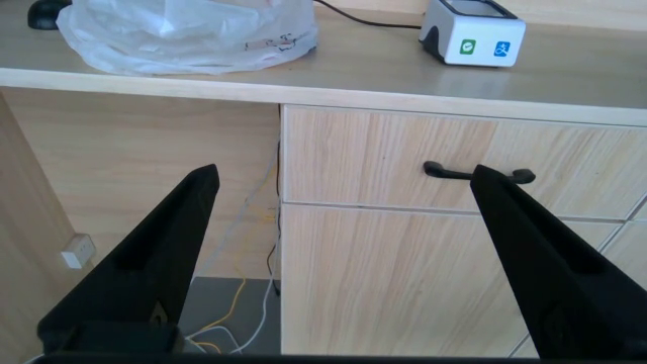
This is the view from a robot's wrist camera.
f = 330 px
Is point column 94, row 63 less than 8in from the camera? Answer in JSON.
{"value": false}
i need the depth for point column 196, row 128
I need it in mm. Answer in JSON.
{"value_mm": 811}
